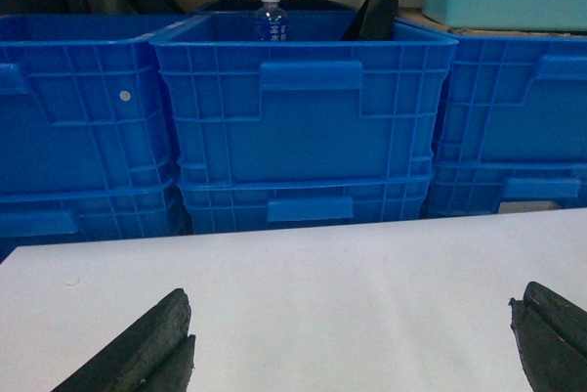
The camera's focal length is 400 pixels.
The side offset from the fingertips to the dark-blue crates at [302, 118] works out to 0.027 metres left.
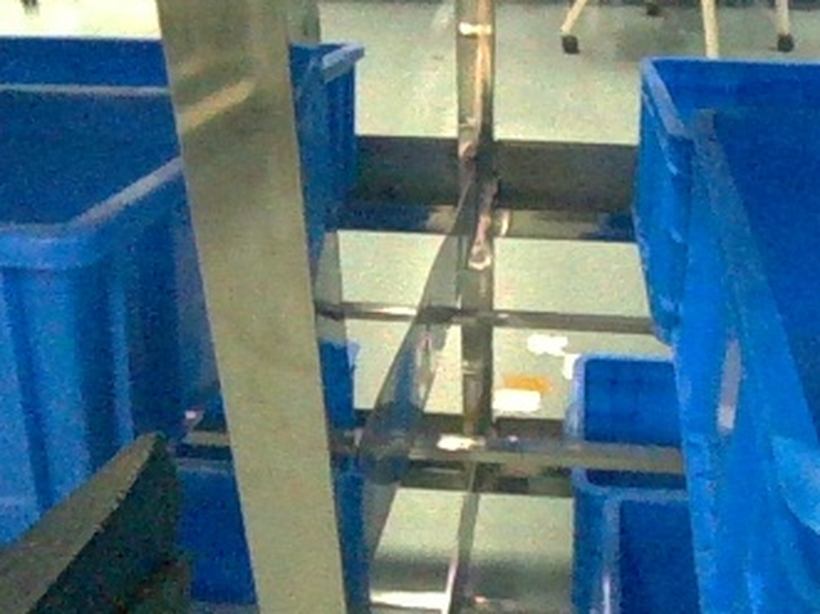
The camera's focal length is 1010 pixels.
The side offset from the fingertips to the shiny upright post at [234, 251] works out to 0.099 metres left.
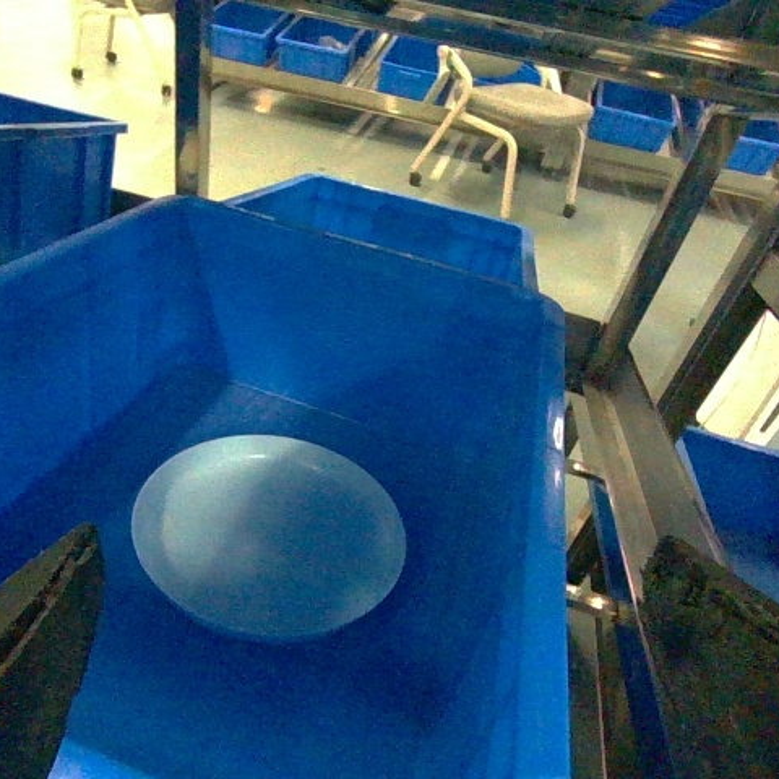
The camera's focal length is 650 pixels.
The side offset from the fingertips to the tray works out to 0.045 metres left.
